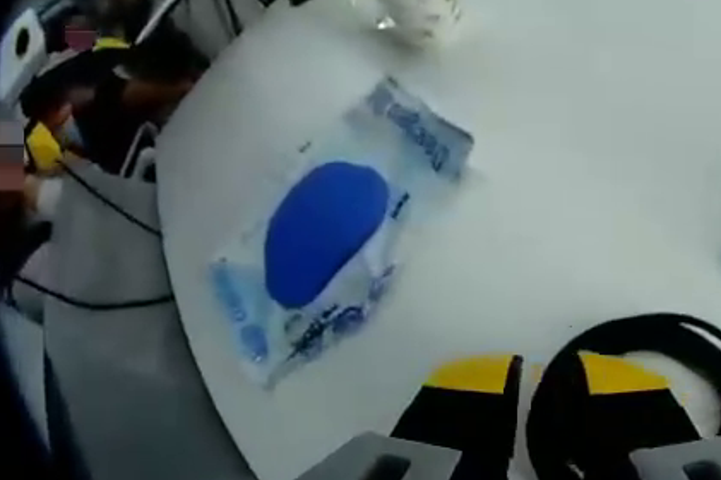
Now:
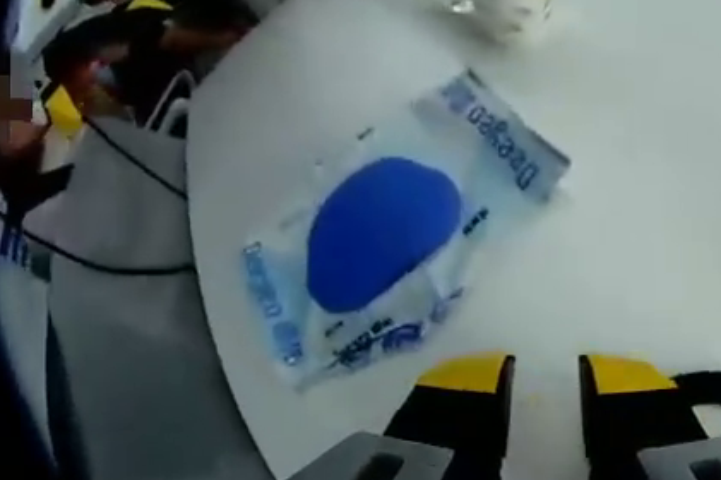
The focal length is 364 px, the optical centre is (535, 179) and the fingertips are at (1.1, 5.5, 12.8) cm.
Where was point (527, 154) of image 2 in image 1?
[438, 138]
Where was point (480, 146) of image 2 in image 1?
[401, 140]
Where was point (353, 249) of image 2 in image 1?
[302, 248]
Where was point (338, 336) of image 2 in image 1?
[295, 329]
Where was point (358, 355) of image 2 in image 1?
[312, 342]
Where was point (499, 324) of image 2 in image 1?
[433, 297]
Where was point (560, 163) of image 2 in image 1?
[466, 141]
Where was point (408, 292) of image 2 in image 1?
[349, 277]
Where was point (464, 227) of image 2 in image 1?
[392, 212]
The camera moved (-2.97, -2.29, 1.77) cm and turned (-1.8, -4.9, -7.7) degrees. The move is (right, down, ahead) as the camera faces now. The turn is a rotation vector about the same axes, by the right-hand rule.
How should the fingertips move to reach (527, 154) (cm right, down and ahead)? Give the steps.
Same point in image 1: (438, 138)
Lens distortion: small
With the camera's turn undone = (438, 138) rotated by (1.8, 4.9, 7.7) degrees = (477, 117)
Shift in x = 477 - 527 = -50 px
Pixels from centre = 477 - 535 = -58 px
Depth = (focal length * move right - pixels from centre * move ahead) / shift = (364 * (-2.97) - (-58) * 1.77) / (-50) = (-1081.08 - (-102.66)) / (-50) = -978.42 / (-50) = 19.6 cm
Right of the camera = (x - centre x) * depth / focal length = (527 - 535) * 19.6 / 364 = -0.4 cm
Down from the camera = (y - centre y) * depth / focal length = (154 - 179) * 19.6 / 364 = -1.3 cm
From the fingertips = (right, down, depth) - fingertips = (-0.4, -1.3, 19.6) - (1.1, 5.5, 12.8) = (-1.5, -6.8, 6.8) cm
Is that point where the fingertips would close? no
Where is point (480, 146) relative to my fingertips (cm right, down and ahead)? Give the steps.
Same point in image 1: (401, 140)
Lens distortion: too large to triangulate
Depth: about 20.2 cm
Right of the camera = (x - centre x) * depth / focal length = (480 - 535) * 20.2 / 364 = -3.1 cm
Down from the camera = (y - centre y) * depth / focal length = (146 - 179) * 20.2 / 364 = -1.8 cm
From the fingertips = (right, down, depth) - fingertips = (-3.1, -1.8, 20.2) - (1.1, 5.5, 12.8) = (-4.2, -7.3, 7.4) cm
Is that point where the fingertips would close? no
